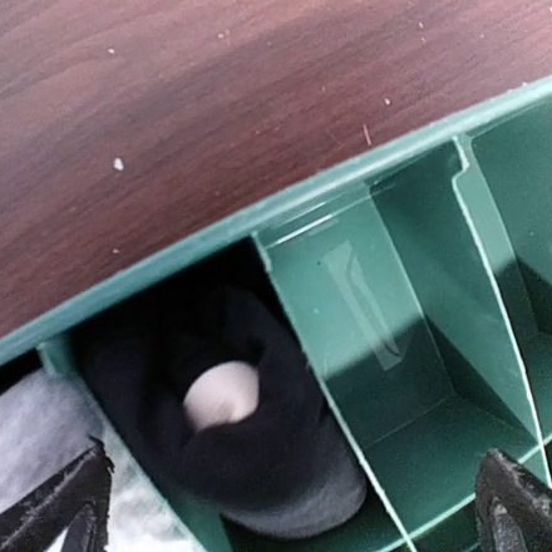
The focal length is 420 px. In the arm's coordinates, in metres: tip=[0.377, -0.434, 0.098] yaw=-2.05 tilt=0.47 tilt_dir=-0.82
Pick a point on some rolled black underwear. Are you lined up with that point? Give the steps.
Rolled black underwear: at (276, 440)
Going straight down, the gripper lands at: (283, 454)
Offset right in the picture ≈ -0.001 m
Offset up in the picture ≈ 0.005 m
Picture right, in the arm's axes = (cos(yaw), sin(yaw)) = (cos(-2.05), sin(-2.05)) = (-0.461, -0.887)
Picture up, in the arm's axes = (-sin(yaw), cos(yaw)) = (0.887, -0.461)
Move = offset right · picture right + offset up · picture up = -0.001 · (-0.461, -0.887) + 0.005 · (0.887, -0.461) = (0.005, -0.001) m
Target = tip + move = (0.377, -0.434) + (0.005, -0.001) = (0.382, -0.435) m
Length of the move = √(0.005² + (-0.001)²) = 0.005 m
Lined up (within 0.02 m)? 0.005 < 0.02, so yes
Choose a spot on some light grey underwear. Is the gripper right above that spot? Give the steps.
Light grey underwear: at (6, 440)
Going straight down, the gripper lands at: (283, 454)
Offset right in the picture ≈ -0.077 m
Offset up in the picture ≈ 0.004 m
Picture right, in the arm's axes = (cos(yaw), sin(yaw)) = (cos(-2.05), sin(-2.05)) = (-0.461, -0.887)
Picture up, in the arm's axes = (-sin(yaw), cos(yaw)) = (0.887, -0.461)
Move = offset right · picture right + offset up · picture up = -0.077 · (-0.461, -0.887) + 0.004 · (0.887, -0.461) = (0.039, 0.066) m
Target = tip + move = (0.377, -0.434) + (0.039, 0.066) = (0.416, -0.368) m
Length of the move = √(0.039² + 0.066²) = 0.077 m
Lined up (within 0.02 m)? 0.077 ≥ 0.02, so no
